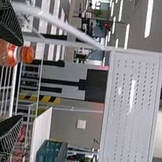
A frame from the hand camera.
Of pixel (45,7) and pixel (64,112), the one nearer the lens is pixel (64,112).
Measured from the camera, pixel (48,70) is 2.25 m away.
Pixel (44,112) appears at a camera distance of 1.43 m.
